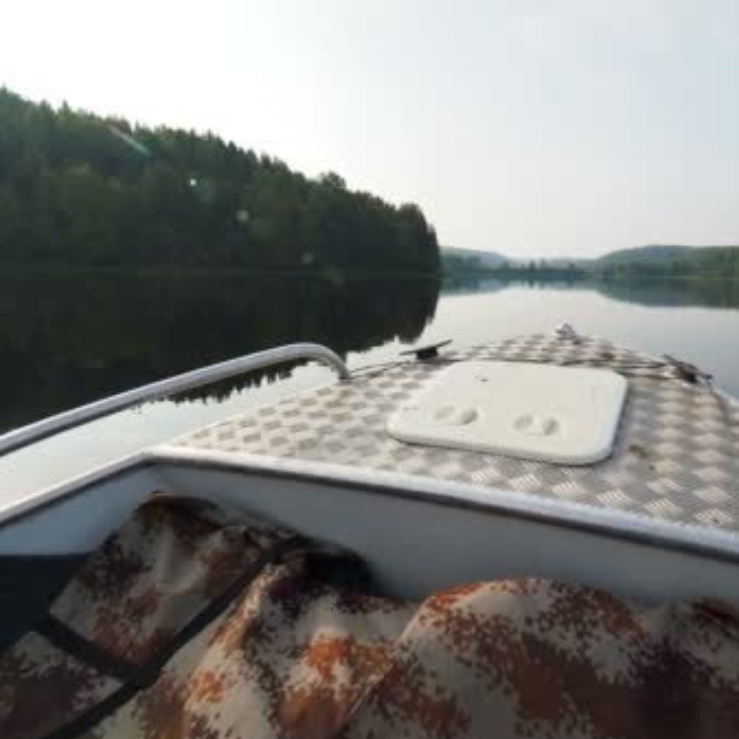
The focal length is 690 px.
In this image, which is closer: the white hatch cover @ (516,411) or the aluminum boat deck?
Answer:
the aluminum boat deck
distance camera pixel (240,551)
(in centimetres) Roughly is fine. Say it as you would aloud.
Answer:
eighty-six centimetres
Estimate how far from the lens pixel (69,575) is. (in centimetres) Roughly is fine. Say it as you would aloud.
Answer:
eighty-six centimetres
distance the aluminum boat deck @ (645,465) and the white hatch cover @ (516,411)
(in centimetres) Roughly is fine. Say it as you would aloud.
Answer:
twenty-four centimetres
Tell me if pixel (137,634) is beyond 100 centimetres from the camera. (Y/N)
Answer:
N
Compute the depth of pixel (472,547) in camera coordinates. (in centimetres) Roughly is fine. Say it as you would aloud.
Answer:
eighty-six centimetres
